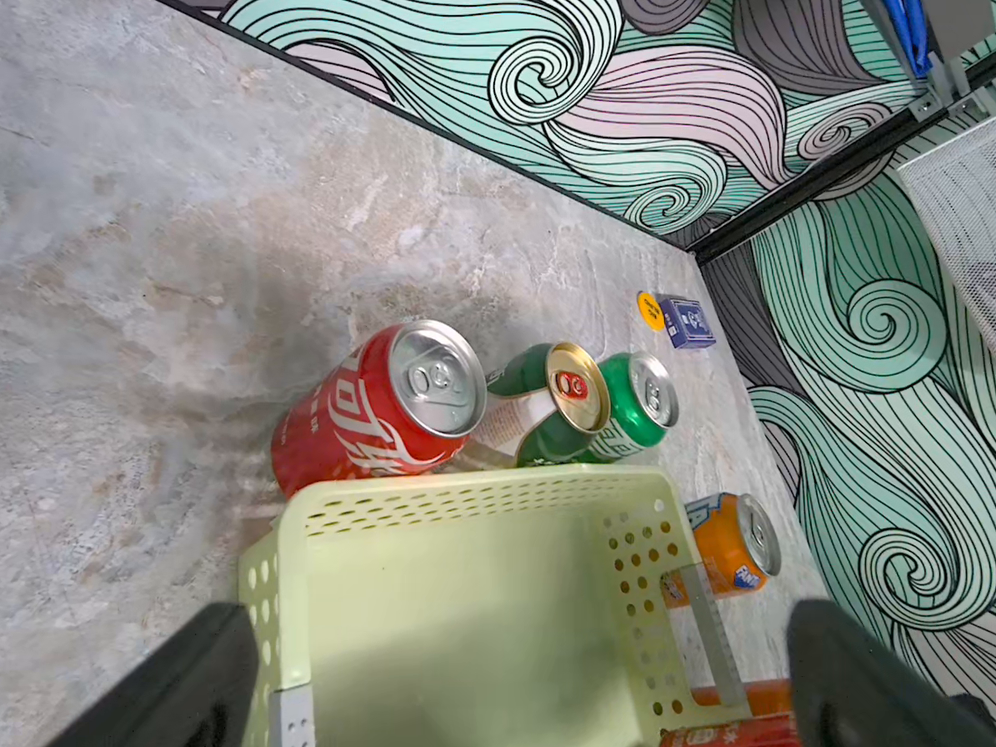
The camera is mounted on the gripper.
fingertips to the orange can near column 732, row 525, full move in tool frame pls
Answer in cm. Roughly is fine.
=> It's 15 centimeters to the right, 21 centimeters down and 22 centimeters forward in the gripper's frame.
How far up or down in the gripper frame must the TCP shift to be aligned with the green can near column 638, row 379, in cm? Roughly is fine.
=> The up/down offset of the green can near column 638, row 379 from the tool axis, in gripper coordinates, is 12 centimeters down.
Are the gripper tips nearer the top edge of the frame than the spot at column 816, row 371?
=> No.
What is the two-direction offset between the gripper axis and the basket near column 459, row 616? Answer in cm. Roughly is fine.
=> Aligning the claw with the basket near column 459, row 616 in the gripper frame takes 4 centimeters to the left and 22 centimeters down.
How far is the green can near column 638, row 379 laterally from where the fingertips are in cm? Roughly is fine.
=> My estimate is 8 centimeters to the right.
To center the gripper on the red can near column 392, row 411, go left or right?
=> Left, I think.
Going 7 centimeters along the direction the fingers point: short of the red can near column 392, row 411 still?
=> yes
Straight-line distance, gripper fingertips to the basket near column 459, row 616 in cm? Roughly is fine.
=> About 27 centimeters.
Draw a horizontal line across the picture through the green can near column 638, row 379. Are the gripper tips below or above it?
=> In the picture, the gripper tips are below the green can near column 638, row 379.
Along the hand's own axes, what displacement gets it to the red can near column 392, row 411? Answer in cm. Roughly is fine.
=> In the end effector's own frame, reaching the red can near column 392, row 411 takes a move of 5 centimeters to the left, 5 centimeters down and 13 centimeters forward.
